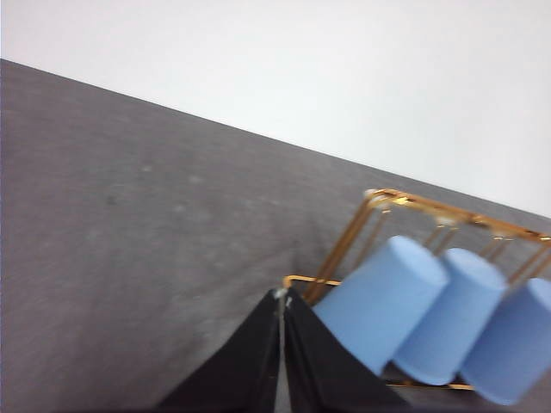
How far in front of the end effector tip, along its axis, is the cup at column 380, row 303?
around 168 millimetres

Tell me the sideways distance I'd have to cover to line up with the cup at column 380, row 303.
79 millimetres to the right

